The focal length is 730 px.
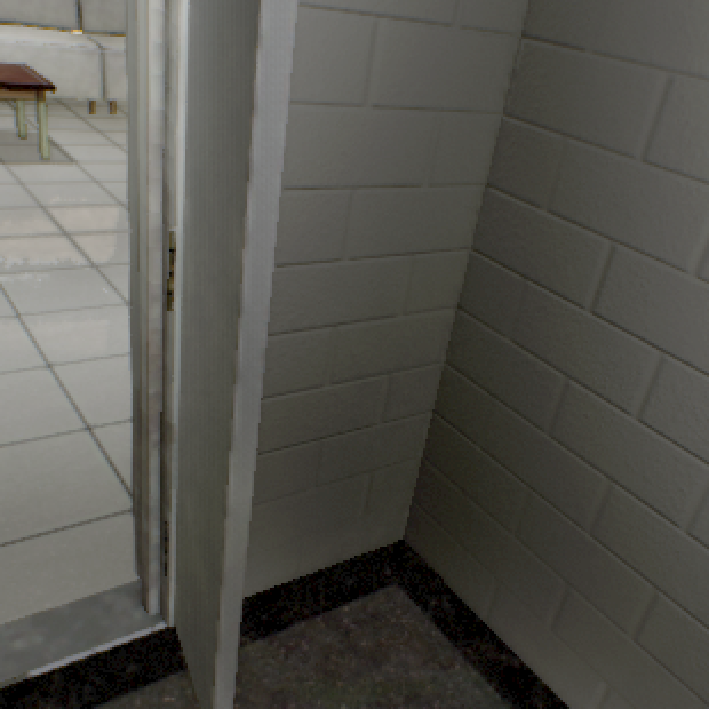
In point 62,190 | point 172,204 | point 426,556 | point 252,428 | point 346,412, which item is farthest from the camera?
point 62,190

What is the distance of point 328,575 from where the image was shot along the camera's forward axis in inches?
86.2

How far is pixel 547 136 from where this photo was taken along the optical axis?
169 centimetres

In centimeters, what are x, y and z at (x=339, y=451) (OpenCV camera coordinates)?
(-4, 28, 201)

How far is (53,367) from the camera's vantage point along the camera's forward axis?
305 cm

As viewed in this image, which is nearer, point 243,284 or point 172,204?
point 243,284

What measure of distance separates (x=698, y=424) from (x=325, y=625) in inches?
44.8

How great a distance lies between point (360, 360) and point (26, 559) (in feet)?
3.72

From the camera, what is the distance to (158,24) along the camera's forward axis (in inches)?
52.3

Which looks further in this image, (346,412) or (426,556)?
(426,556)

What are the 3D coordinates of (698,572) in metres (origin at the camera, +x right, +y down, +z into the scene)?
(0.73, 0.47, 1.51)

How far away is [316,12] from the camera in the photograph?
1418mm

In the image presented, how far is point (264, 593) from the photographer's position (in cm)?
209

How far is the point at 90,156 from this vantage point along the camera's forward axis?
592 centimetres

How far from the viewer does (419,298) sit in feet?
6.28

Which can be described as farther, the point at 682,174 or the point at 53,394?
the point at 53,394

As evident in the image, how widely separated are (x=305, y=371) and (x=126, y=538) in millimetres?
878

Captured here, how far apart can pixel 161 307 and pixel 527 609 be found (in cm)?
125

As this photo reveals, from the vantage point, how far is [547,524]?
1845 millimetres

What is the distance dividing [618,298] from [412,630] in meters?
1.09

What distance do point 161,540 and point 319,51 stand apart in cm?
120

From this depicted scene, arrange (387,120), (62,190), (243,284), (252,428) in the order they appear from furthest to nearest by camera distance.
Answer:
(62,190) → (387,120) → (252,428) → (243,284)

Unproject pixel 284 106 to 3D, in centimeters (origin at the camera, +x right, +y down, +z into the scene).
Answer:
(-10, -34, 104)
